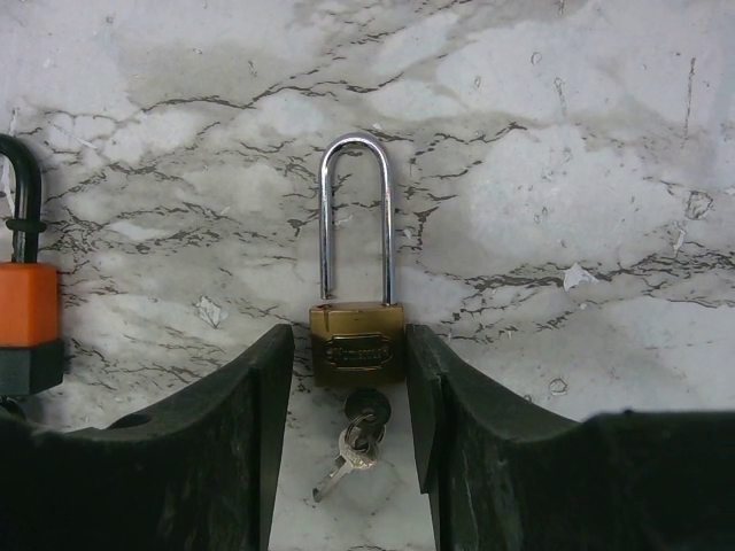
Q: How far from the camera would you say the spot at (x=80, y=92) is, in metres? Leave out the unit.
A: 0.148
Q: Say how far the spot at (x=356, y=108) is from the spot at (x=507, y=51). Measure in metres. Leave out the unit.
A: 0.049
Q: distance the spot at (x=156, y=164) and the spot at (x=49, y=249)
Measure in metres. Leave out the unit.
A: 0.050
